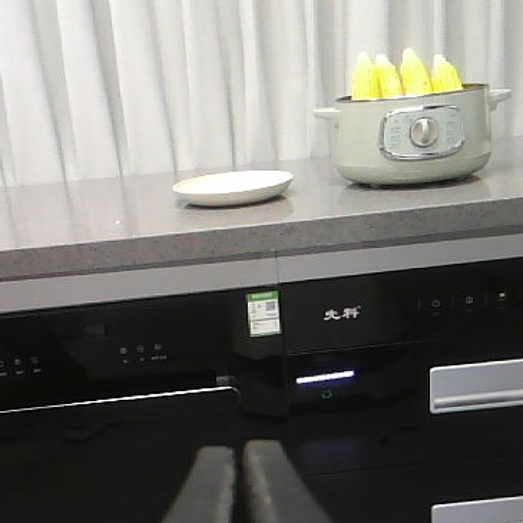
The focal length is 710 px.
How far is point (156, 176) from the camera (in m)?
1.501
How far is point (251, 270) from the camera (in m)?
0.988
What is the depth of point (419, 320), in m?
1.025
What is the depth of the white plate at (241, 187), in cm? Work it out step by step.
Actual span ≈ 17.2 cm
Edges: (178, 194), (289, 182)
Span in the image = √((289 - 178)² + (194 - 182)²) = 112 px
Distance from the camera = focal length × actual span / span in the image = 710 × 17.2 / 112 = 109.0 cm
